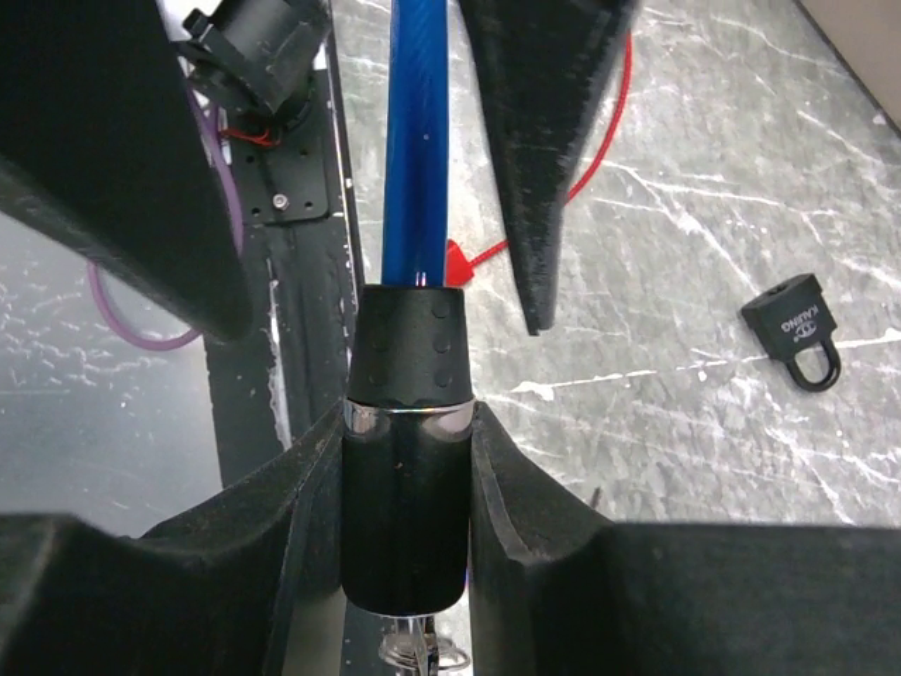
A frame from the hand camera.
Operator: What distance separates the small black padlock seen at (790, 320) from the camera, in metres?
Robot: about 0.46 m
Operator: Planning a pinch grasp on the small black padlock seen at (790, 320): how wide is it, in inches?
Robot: about 2 in
